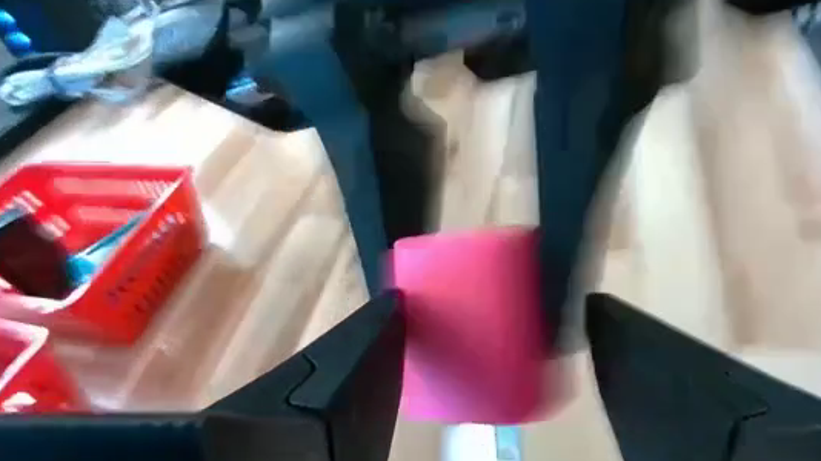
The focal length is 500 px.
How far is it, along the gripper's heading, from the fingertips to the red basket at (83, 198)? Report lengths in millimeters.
Close to 262 mm.
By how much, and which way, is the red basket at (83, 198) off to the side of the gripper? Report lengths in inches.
Maybe 11.4 in to the left.
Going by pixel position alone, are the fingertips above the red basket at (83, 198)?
No.
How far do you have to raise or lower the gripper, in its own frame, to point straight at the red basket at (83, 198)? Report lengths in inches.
It's 1.8 in down in the gripper's frame.
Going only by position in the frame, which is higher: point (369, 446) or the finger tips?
The finger tips are higher in the frame.
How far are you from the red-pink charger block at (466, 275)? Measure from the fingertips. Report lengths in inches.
0.6 in away.
